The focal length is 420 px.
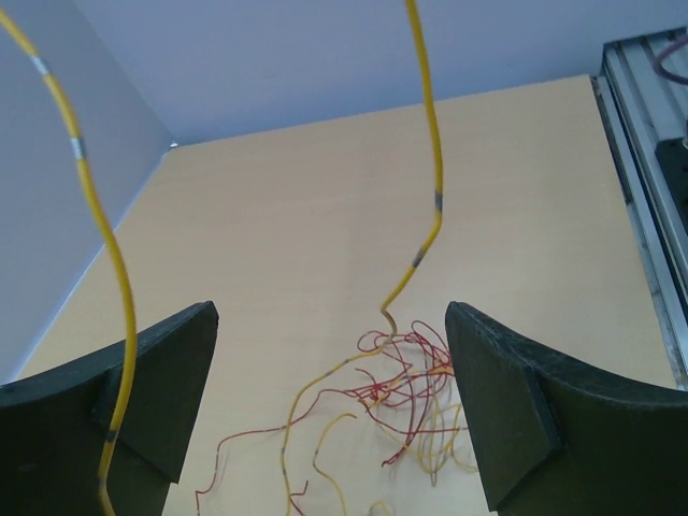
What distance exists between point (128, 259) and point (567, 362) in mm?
646

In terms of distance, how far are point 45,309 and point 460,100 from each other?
25.98 inches

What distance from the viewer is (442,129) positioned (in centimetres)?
58.1

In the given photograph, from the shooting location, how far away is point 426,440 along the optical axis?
1.095 ft

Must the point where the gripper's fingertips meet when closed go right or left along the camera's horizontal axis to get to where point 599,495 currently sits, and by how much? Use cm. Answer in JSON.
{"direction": "right", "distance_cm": 4.6}

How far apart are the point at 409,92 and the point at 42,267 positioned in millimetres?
593

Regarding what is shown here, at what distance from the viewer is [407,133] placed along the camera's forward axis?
601mm

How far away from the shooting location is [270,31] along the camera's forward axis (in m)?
0.625

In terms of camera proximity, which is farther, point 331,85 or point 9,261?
point 331,85

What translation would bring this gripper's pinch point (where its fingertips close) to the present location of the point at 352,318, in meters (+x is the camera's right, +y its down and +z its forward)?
(0.011, 0.040, 0.281)

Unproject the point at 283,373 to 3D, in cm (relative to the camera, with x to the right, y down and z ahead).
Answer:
(-6.3, 10.8, 41.5)

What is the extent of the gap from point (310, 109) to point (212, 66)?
172 mm

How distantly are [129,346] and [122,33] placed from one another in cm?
75.8

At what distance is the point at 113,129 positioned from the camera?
693 millimetres

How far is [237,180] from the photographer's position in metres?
0.664

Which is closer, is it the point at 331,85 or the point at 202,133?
the point at 331,85

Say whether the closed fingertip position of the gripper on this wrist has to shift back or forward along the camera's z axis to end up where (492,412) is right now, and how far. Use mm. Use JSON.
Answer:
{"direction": "back", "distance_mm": 44}

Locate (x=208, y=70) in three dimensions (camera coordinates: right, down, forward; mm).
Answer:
(-231, -322, 695)

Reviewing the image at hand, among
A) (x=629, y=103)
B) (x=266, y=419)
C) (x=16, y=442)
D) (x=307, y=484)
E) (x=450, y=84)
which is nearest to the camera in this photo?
(x=16, y=442)

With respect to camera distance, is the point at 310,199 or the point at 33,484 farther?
the point at 310,199

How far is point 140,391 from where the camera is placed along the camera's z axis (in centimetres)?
9.6

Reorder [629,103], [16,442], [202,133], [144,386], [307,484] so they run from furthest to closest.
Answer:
[202,133], [629,103], [307,484], [144,386], [16,442]

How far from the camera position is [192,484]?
371 millimetres

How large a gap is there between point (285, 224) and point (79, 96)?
0.396 meters

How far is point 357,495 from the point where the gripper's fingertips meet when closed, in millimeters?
240

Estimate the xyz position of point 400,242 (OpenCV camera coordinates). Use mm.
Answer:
(60, -24, 475)

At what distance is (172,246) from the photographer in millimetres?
603
